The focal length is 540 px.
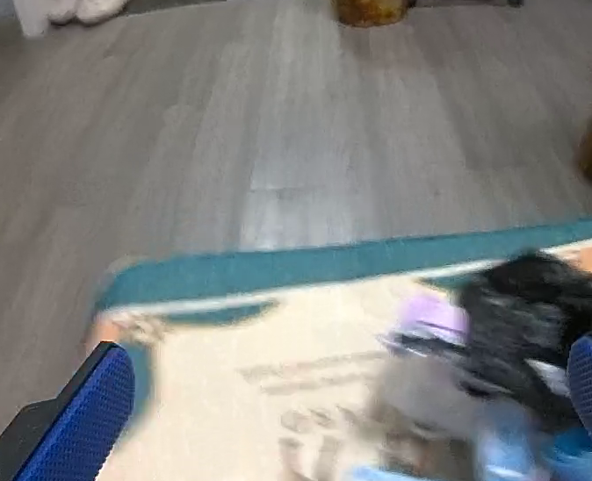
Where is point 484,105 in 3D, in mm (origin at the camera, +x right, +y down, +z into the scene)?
(359, -257, 968)

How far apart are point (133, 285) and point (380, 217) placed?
45.1 cm

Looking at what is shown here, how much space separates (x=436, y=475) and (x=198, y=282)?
230 mm

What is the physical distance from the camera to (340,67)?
113.4 centimetres

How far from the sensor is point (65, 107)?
1166mm

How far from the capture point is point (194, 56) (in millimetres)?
1264

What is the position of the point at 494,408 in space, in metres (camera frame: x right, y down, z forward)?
(0.098, 0.087, 0.251)

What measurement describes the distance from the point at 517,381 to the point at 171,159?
0.827 meters

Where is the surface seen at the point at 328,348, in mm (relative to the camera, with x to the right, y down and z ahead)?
(21, 75, 373)

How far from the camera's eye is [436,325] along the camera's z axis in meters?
0.263

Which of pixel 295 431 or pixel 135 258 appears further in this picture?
pixel 135 258

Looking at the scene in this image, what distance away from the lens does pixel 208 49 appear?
128.3cm

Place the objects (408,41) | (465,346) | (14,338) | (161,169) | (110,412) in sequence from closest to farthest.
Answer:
(110,412), (465,346), (14,338), (161,169), (408,41)

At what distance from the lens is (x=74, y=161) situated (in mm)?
1000

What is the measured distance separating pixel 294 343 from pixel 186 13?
1380mm

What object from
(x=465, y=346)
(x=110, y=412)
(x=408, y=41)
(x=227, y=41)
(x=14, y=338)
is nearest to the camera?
(x=110, y=412)

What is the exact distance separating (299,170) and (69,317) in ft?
1.429

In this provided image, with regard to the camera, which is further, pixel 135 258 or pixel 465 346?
pixel 135 258

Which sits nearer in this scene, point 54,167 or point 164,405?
point 164,405

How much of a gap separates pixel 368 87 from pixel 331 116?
12.8cm

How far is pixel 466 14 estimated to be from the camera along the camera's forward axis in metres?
1.284

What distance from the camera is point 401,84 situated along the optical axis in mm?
1054

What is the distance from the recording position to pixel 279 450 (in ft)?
1.063
